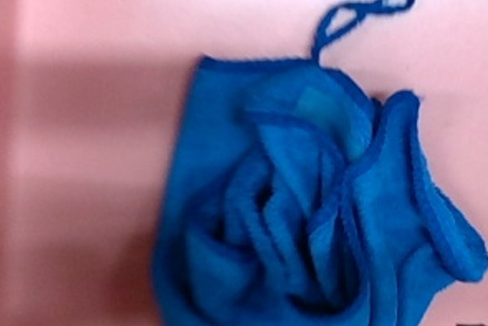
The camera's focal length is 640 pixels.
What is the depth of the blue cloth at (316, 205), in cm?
25.0
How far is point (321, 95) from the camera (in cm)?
24.1
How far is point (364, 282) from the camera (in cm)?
23.2
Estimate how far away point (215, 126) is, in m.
0.24
